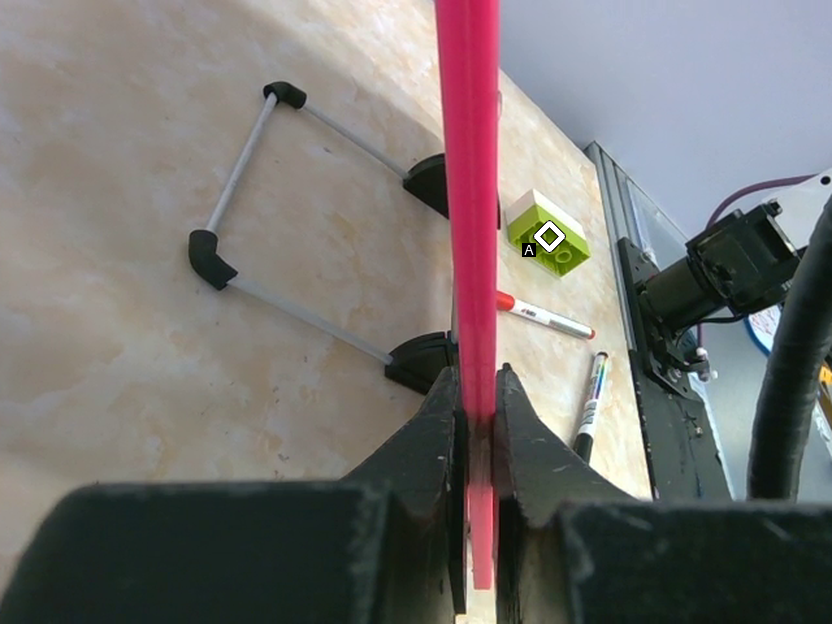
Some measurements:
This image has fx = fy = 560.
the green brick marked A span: 8 centimetres
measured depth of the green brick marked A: 45 centimetres
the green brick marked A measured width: 4 centimetres
